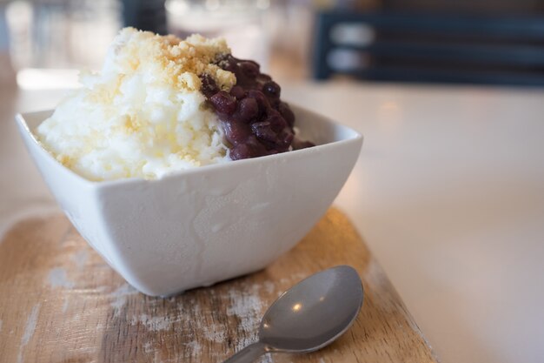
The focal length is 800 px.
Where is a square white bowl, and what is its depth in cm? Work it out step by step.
Pixel: (203, 208)
Edge pixels: (76, 226), (339, 190)
Apparent size = √((339 - 76)² + (226 - 190)²) = 265 px
True size ≈ 12.3 cm
Distance from the camera = focal length × true size / apparent size = 800 × 12.3 / 265 = 37.1 cm
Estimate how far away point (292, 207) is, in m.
0.388
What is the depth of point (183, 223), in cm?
35.8
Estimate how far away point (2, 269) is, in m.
0.410
